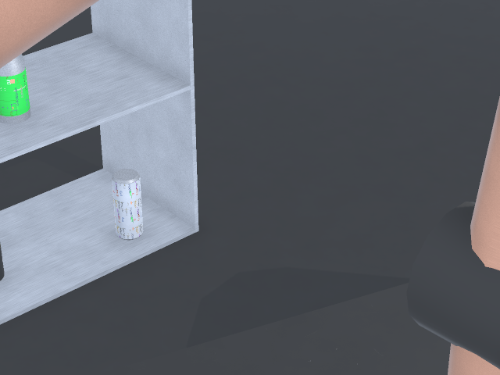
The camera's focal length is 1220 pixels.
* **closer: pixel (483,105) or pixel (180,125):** pixel (180,125)
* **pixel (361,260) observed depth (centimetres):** 230
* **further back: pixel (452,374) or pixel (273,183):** pixel (273,183)
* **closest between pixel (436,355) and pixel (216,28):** pixel (436,355)
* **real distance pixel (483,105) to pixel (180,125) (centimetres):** 87
